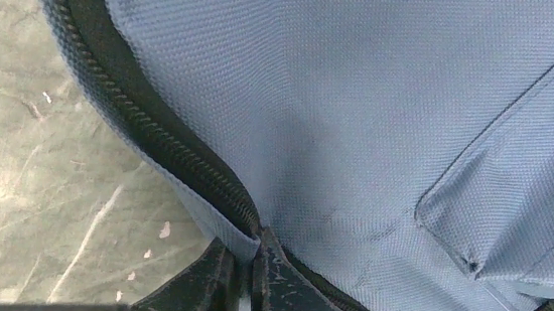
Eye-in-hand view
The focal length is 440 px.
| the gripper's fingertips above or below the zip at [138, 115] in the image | below |
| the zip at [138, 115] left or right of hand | left |
